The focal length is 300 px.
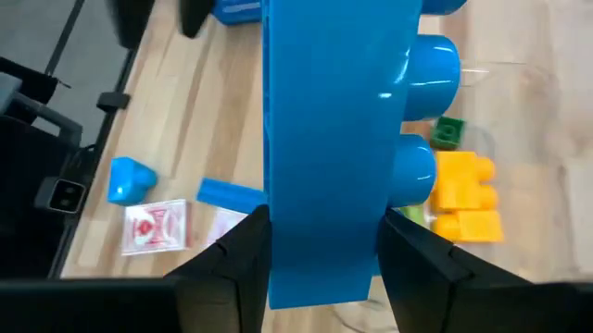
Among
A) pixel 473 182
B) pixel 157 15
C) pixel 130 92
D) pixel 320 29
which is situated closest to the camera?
pixel 320 29

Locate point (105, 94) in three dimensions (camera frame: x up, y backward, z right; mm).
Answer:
(123, -509, -326)

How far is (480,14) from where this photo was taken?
41.7cm

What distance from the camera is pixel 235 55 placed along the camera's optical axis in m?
0.48

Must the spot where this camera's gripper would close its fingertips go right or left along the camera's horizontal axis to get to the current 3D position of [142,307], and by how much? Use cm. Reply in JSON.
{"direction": "left", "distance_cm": 2.9}

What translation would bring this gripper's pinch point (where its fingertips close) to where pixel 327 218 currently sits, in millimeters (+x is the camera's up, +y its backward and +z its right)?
(2, 15, -1)

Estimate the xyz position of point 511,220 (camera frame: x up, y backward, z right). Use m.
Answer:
(-0.059, -0.331, 0.237)

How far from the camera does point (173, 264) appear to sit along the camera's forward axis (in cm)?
39.7

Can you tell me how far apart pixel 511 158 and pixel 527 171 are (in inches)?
0.83

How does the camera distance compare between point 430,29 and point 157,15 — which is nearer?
point 430,29

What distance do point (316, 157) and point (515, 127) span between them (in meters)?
0.38

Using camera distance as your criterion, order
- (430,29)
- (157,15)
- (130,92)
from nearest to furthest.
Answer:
1. (430,29)
2. (130,92)
3. (157,15)

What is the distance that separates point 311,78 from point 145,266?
0.42m

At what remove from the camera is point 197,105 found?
469mm

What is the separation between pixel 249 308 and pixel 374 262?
50 millimetres

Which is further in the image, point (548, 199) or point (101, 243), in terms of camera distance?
point (101, 243)

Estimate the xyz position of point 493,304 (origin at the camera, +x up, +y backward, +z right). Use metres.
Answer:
(-0.023, -0.050, 0.033)

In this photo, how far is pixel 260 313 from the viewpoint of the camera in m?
0.09

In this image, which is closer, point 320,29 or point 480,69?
point 320,29

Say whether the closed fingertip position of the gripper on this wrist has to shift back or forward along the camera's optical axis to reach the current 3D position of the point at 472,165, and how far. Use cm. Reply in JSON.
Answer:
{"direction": "forward", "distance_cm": 21.3}

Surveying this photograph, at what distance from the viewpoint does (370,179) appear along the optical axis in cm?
9.1

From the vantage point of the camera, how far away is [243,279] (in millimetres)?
65

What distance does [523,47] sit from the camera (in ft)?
1.28

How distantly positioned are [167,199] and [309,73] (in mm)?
406

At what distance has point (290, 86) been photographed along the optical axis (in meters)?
0.08

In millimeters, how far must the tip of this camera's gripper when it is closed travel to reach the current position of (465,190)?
265
